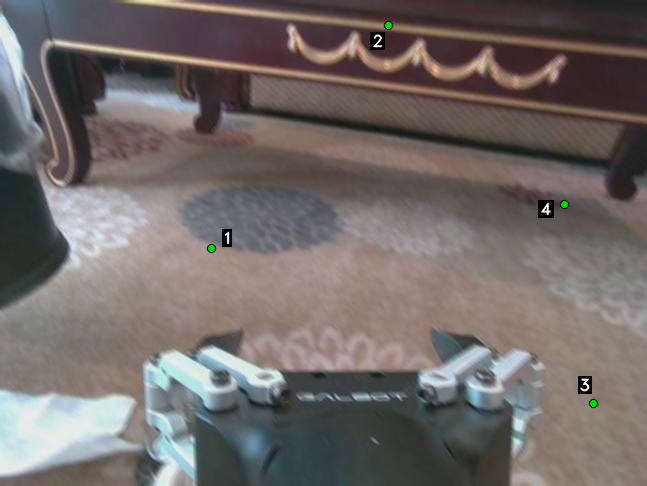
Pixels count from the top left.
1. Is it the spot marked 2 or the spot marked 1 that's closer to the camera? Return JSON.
{"estimate": "spot marked 2"}
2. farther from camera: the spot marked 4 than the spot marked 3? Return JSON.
{"estimate": true}
